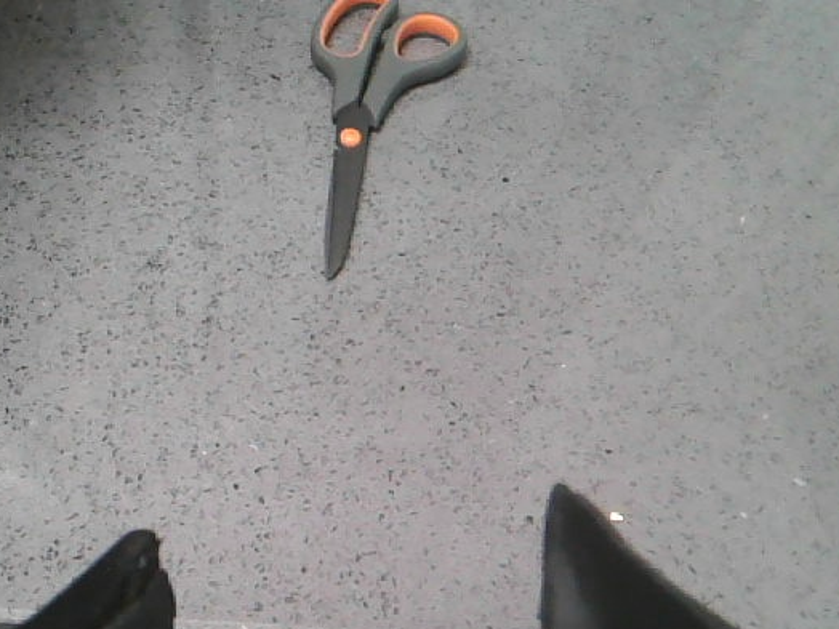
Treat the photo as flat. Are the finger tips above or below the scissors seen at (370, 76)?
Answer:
Below.
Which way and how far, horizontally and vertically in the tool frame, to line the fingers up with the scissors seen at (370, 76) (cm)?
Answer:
0.7 cm right; 6.8 cm up.
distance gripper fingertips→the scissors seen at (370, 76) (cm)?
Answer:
33.3 cm.
